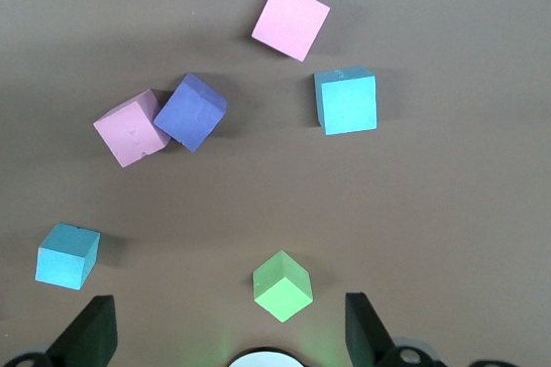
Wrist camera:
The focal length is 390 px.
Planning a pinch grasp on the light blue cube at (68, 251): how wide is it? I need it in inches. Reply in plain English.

A grasp on the light blue cube at (68, 251) requires a jaw opening of about 3.1 inches.

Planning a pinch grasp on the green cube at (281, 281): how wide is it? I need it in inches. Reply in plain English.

A grasp on the green cube at (281, 281) requires a jaw opening of about 3.2 inches.

